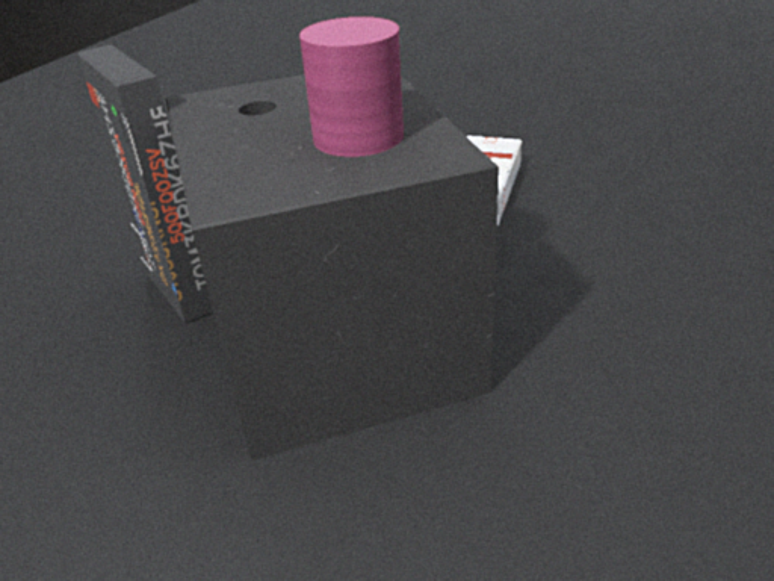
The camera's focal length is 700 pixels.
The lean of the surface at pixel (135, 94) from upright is 0 degrees.
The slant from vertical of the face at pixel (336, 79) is 0 degrees.
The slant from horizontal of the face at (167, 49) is 0 degrees.
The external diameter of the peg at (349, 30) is 2 cm.
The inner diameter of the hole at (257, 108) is 1 cm.
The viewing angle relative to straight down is 54 degrees.
